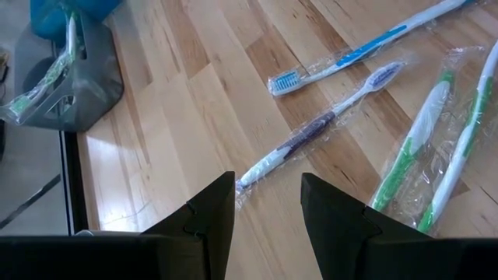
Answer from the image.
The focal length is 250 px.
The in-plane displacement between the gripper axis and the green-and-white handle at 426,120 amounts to 122 mm to the right and 7 mm up.
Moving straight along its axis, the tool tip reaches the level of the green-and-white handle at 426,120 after 88 mm.
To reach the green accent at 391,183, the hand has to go right.
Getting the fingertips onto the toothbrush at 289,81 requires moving 27 mm to the right, 27 mm up and 155 mm forward.
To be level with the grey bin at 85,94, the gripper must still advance 259 mm.
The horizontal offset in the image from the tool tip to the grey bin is 245 mm to the left.
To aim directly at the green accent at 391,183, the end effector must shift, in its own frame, down.
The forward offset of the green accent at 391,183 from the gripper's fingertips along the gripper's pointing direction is 74 mm.
